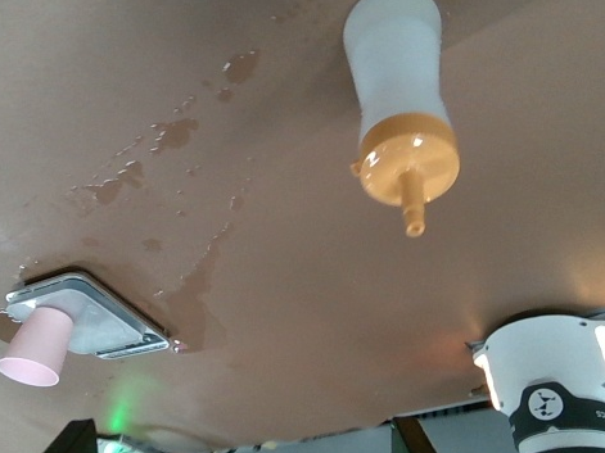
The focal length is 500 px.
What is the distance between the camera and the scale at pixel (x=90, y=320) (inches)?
Roughly 26.0 inches.
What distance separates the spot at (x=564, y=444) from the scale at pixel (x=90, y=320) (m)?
Roughly 0.602 meters.
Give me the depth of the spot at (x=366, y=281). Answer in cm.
Roughly 62.3 centimeters.
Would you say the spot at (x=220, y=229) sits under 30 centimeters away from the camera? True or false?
False.
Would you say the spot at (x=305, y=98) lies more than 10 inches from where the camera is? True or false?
True.
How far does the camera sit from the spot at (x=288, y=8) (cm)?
Roughly 37.0 centimeters.
